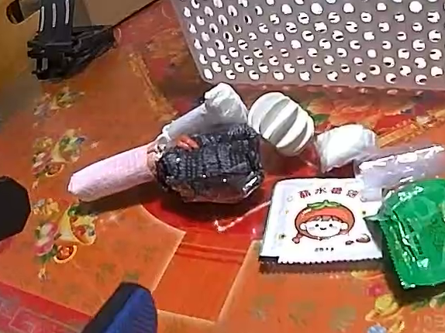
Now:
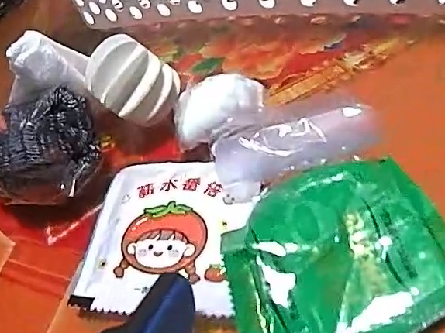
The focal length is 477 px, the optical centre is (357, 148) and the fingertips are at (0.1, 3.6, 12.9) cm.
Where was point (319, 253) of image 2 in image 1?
[429, 222]
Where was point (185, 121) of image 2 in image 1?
[328, 153]
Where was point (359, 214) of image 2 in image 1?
out of view
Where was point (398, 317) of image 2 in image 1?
out of view
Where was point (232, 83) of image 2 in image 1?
[360, 130]
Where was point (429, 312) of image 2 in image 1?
out of view
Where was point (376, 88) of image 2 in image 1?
[441, 138]
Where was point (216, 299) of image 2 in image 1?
[368, 250]
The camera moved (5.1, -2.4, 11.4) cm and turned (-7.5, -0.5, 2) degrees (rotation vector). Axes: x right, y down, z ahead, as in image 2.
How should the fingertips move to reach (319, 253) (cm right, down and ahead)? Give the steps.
Same point in image 1: (429, 222)
Lens distortion: small
Without the rotation = (429, 222) rotated by (7.5, 0.5, -2) degrees = (434, 156)
Shift in x = 434 - 319 = 115 px
Pixels from centre = 434 - 357 = 77 px
Depth = (focal length * move right - pixels from centre * move ahead) / shift = (477 * 5.1 - 77 * 11.4) / 115 = (2432.7 - 877.8) / 115 = 1554.9 / 115 = 13.5 cm
Right of the camera = (x - centre x) * depth / focal length = (319 - 357) * 13.5 / 477 = -1.1 cm
Down from the camera = (y - centre y) * depth / focal length = (253 - 148) * 13.5 / 477 = 3.0 cm
Offset = (right, down, depth) - fingertips = (-1.1, 3.0, 13.5) - (0.1, 3.6, 12.9) = (-1.2, -0.6, 0.6) cm
Between the fingers? maybe
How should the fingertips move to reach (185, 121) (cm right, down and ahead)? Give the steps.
Same point in image 1: (328, 153)
Lens distortion: small
Without the rotation = (328, 153) rotated by (7.5, 0.5, -2) degrees = (331, 91)
Shift in x = 331 - 185 = 146 px
Pixels from centre = 331 - 357 = -26 px
Depth = (focal length * move right - pixels from centre * move ahead) / shift = (477 * 5.1 - (-26) * 11.4) / 146 = (2432.7 - (-296.4)) / 146 = 2729.1 / 146 = 18.7 cm
Right of the camera ≈ -7.0 cm
Down from the camera ≈ -1.1 cm
Offset = (right, down, depth) - fingertips = (-7.0, -1.1, 18.7) - (0.1, 3.6, 12.9) = (-7.1, -4.7, 5.8) cm
Between the fingers? no
